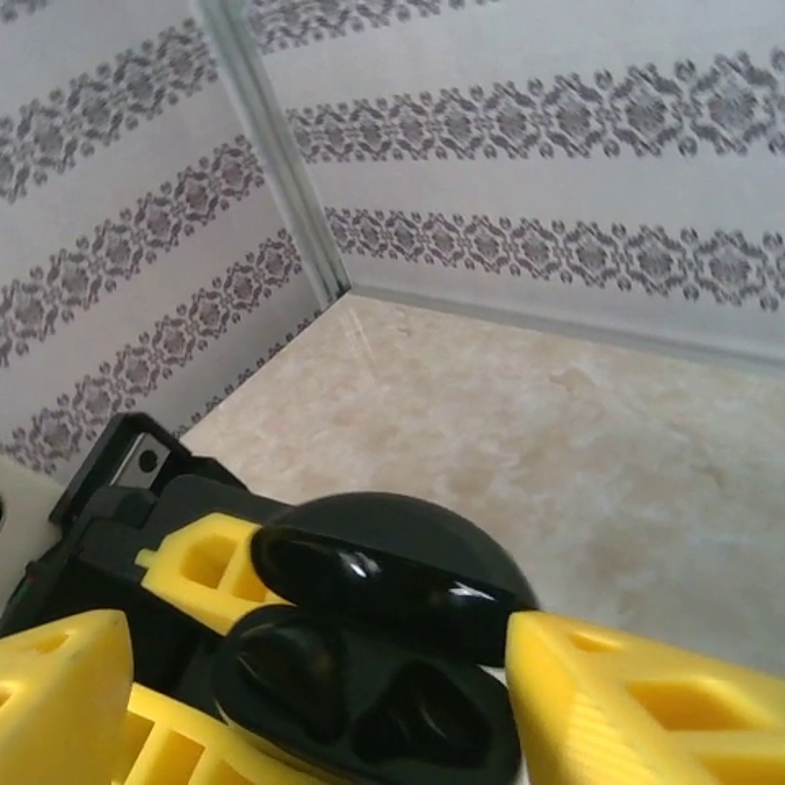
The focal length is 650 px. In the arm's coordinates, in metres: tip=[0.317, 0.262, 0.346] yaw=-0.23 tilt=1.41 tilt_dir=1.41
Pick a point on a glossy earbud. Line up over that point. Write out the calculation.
Glossy earbud: pixel (295, 663)
Where the gripper would land: (331, 656)
Gap right in the image ≈ -0.006 m
Gap up in the image ≈ 0.000 m
Image right, in the arm's axes = (cos(yaw), sin(yaw)) = (cos(-0.23), sin(-0.23)) = (0.974, -0.228)
Image up, in the arm's axes = (-sin(yaw), cos(yaw)) = (0.228, 0.974)
Move = gap right · image right + gap up · image up = -0.006 · (0.974, -0.228) + 0.000 · (0.228, 0.974) = (-0.006, 0.001) m
Goal = tip + move = (0.317, 0.262) + (-0.006, 0.001) = (0.311, 0.263) m
Distance to move = √((-0.006)² + 0.001²) = 0.006 m
Lined up before moving (within 0.02 m)? 0.006 < 0.02, so yes
